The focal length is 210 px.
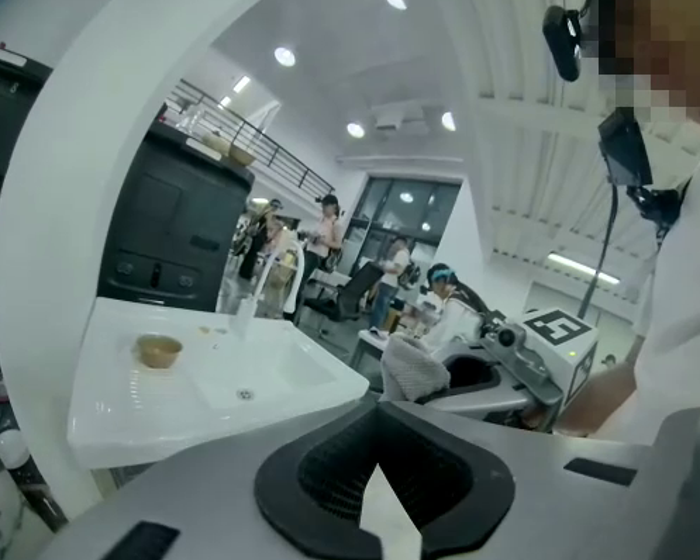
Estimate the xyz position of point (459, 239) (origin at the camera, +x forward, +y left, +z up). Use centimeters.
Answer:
(454.6, -249.5, 96.2)

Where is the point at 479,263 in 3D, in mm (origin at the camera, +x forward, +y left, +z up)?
(4252, -2835, 402)

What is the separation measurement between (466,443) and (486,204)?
3263mm

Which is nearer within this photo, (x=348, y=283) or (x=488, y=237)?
(x=348, y=283)

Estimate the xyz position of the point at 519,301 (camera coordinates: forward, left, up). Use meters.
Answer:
(3.720, -3.536, -0.400)

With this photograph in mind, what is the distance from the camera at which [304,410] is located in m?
0.473

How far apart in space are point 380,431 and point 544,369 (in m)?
0.157

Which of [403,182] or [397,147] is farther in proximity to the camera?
[403,182]

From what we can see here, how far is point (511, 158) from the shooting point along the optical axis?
174.2 cm

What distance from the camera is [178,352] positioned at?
45.7 centimetres

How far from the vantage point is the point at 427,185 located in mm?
5499

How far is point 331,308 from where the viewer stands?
1.977 metres

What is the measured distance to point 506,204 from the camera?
99.97 inches

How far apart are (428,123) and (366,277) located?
405.7 cm

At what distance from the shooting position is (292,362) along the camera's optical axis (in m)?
0.780

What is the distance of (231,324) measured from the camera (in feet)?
2.305

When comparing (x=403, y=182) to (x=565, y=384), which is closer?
(x=565, y=384)

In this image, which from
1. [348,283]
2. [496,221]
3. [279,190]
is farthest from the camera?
[279,190]

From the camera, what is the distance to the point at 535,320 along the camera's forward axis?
0.176 metres

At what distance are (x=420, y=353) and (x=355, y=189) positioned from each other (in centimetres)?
717.5

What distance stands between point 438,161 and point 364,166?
245.0 centimetres

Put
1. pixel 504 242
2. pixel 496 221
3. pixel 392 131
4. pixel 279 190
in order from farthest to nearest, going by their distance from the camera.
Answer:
pixel 279 190
pixel 392 131
pixel 504 242
pixel 496 221

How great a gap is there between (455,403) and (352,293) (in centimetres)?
183.2
